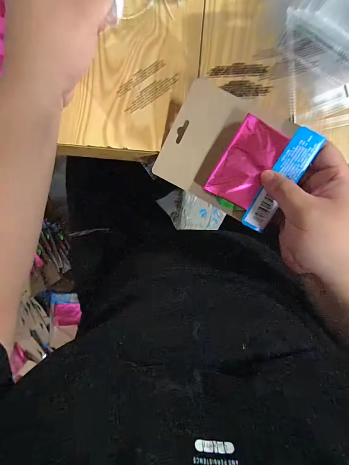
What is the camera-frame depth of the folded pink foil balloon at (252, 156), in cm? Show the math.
Edges: (263, 122), (217, 198)
True span parallel to the image plane ≈ 9.7 cm
Span in pixels = √((263 − 217)² + (198 − 122)²) = 89 px
Focal length ≈ 260 px
Depth = focal length × true span / span in pixels = 260 × 9.7 / 89 = 28.3 cm
